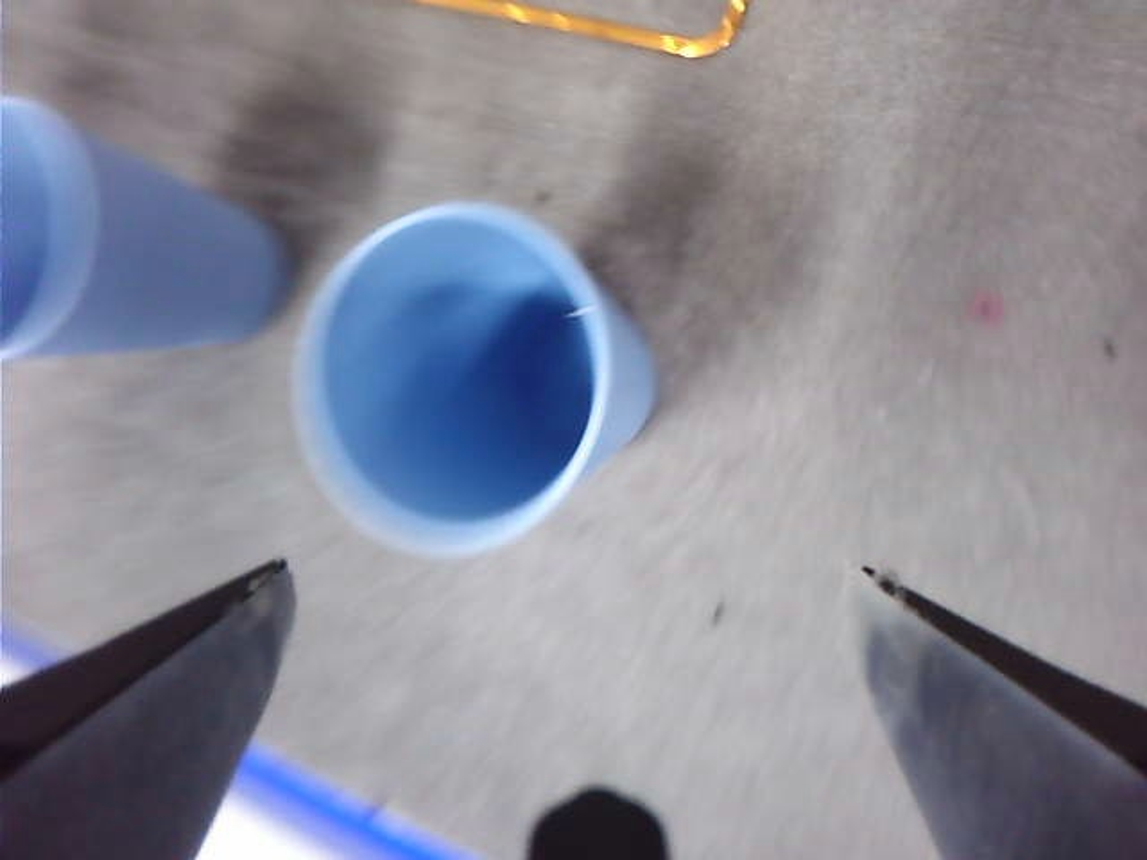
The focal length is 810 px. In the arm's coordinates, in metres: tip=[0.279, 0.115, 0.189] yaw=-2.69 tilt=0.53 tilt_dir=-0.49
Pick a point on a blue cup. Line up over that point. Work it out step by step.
Blue cup: pixel (472, 375)
Where the gripper would land: (746, 536)
Offset right in the image ≈ -0.087 m
Offset up in the image ≈ 0.054 m
Image right, in the arm's axes = (cos(yaw), sin(yaw)) = (cos(-2.69), sin(-2.69)) = (-0.900, -0.436)
Image up, in the arm's axes = (-sin(yaw), cos(yaw)) = (0.436, -0.900)
Move = offset right × image right + offset up × image up = -0.087 × (-0.900, -0.436) + 0.054 × (0.436, -0.900) = (0.102, -0.011) m
New position = tip + move = (0.279, 0.115) + (0.102, -0.011) = (0.381, 0.104) m
Distance to move = √(0.102² + (-0.011)²) = 0.103 m
Lined up before the move (within 0.02 m)? 0.103 ≥ 0.02, so no
